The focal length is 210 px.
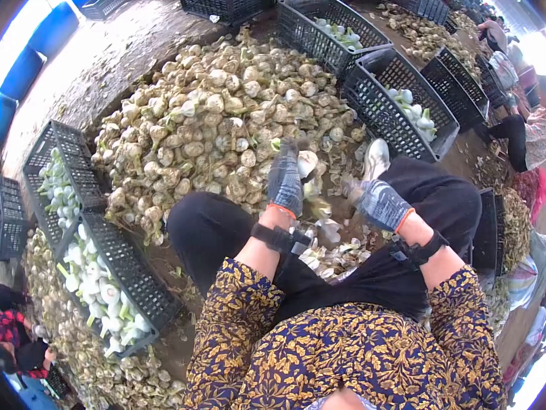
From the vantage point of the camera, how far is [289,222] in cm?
33.5

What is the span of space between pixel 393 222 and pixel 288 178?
0.558 ft

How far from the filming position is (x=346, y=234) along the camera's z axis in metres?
0.724

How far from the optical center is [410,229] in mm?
253

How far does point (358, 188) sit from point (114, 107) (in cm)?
97.5

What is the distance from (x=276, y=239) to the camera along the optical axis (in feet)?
1.043

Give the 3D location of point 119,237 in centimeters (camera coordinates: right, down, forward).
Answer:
(-54.8, 11.6, 59.7)

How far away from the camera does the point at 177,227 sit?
329 mm

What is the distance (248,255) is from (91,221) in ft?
1.833

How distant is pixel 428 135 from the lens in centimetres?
66.1

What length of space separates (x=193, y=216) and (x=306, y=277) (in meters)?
0.265

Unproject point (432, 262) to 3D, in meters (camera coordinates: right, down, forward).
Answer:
(0.238, 0.087, 0.239)

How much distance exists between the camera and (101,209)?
0.566 meters

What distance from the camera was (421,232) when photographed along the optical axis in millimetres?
244

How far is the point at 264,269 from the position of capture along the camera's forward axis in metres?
0.308

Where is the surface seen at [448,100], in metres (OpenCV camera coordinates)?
(0.981, -0.586, 0.748)
